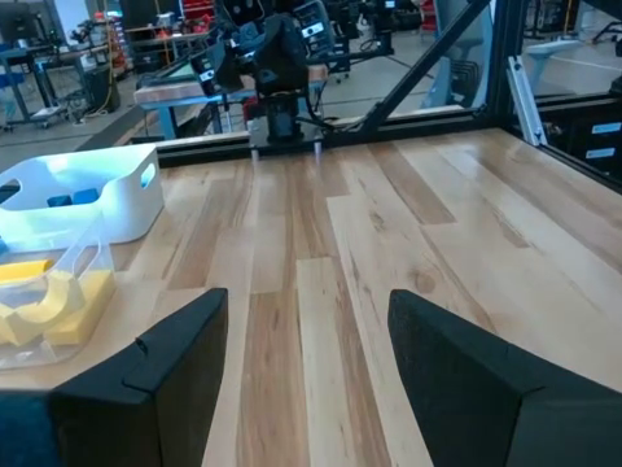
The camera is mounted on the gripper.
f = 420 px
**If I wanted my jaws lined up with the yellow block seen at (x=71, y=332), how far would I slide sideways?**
Left 18.0cm

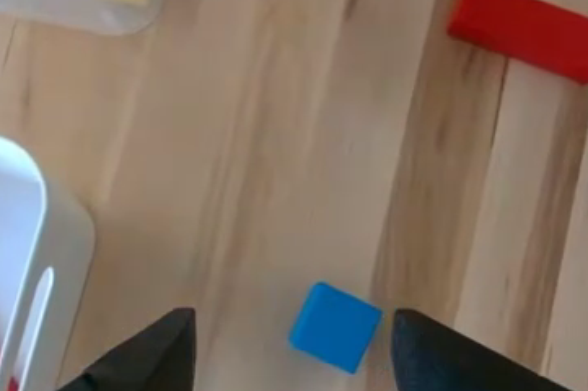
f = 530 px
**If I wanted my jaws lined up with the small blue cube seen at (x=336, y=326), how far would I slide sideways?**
Right 2.5cm

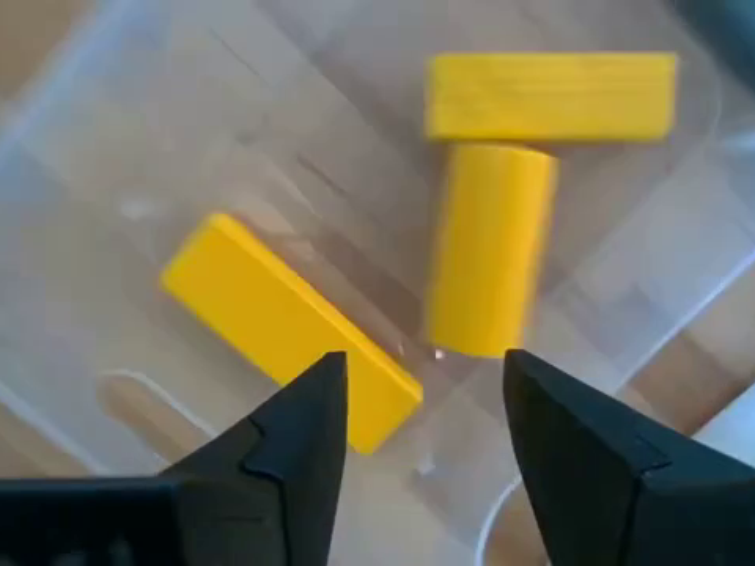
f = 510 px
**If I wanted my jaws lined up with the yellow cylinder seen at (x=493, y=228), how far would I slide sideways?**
Right 2.2cm

